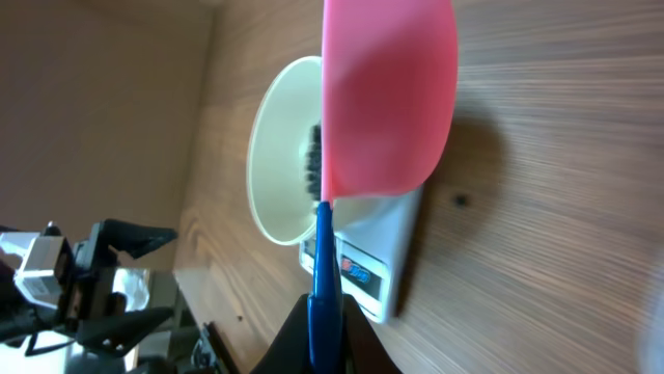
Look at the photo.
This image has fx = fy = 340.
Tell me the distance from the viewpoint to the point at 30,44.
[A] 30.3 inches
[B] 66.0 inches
A
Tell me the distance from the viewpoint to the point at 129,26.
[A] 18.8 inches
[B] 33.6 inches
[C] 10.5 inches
B
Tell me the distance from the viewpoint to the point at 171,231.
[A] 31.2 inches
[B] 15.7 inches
B
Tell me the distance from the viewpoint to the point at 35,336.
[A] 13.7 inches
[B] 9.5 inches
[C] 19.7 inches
A
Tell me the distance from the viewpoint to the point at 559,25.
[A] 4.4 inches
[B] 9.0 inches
B
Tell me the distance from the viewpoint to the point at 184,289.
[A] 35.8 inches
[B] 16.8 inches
A
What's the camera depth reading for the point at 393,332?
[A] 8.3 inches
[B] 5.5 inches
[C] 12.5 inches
C
